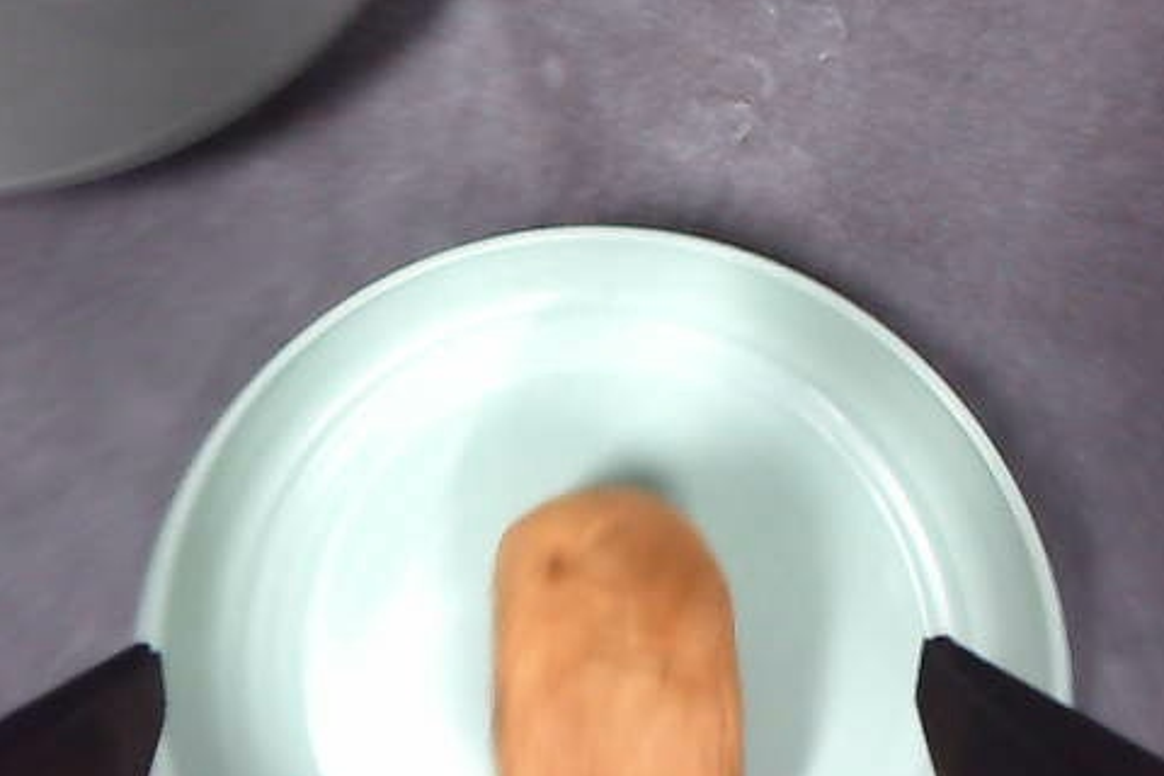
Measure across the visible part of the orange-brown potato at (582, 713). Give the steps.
True size ≈ 4.7 cm
Endpoints: (495, 716), (740, 708)
Size in pixels = sqrt((740 - 495)^2 + (716 - 708)^2) = 245 px
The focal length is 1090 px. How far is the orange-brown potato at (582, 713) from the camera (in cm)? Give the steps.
Distance = focal length * true size / size in pixels = 1090 * 4.7 / 245 = 20.9 cm
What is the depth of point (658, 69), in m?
0.28
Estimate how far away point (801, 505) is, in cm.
25.1
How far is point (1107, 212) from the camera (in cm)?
25.8
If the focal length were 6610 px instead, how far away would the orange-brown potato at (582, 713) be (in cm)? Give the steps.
Distance = focal length * true size / size in pixels = 6610 * 4.7 / 245 = 126.8 cm
